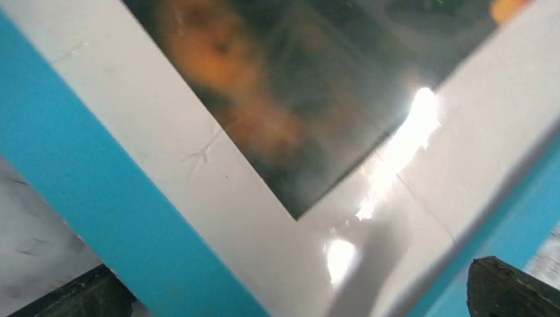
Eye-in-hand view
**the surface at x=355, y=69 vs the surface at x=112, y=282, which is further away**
The surface at x=355, y=69, I'd say.

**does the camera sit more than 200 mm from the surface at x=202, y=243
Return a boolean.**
False

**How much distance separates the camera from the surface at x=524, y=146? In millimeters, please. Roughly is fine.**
Approximately 141 mm.

